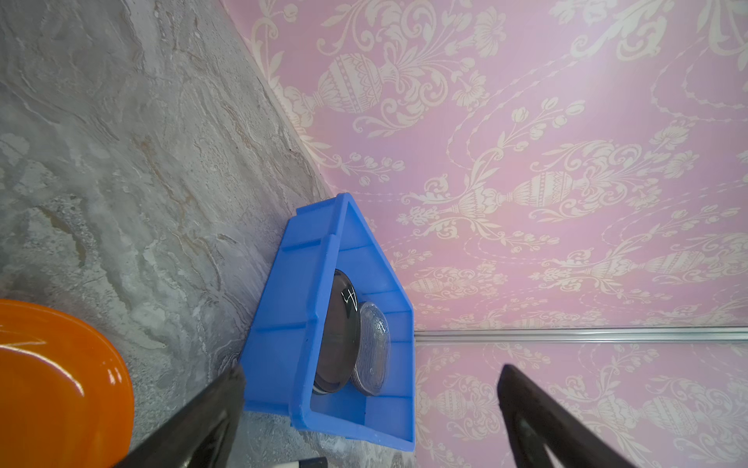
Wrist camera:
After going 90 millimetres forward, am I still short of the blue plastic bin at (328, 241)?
Yes
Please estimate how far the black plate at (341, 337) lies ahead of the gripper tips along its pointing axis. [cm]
21.8 centimetres
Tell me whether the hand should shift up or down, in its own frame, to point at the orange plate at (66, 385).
Down
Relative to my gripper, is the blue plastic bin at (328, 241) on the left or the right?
Left
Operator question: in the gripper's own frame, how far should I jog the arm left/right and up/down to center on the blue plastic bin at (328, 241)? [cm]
4.7 centimetres to the left, then 5.2 centimetres down
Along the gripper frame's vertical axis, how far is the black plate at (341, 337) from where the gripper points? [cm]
22.0 centimetres down
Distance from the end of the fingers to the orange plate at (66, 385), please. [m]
0.187 metres
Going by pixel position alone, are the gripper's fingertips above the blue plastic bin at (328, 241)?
No
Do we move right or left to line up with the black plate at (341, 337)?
Left
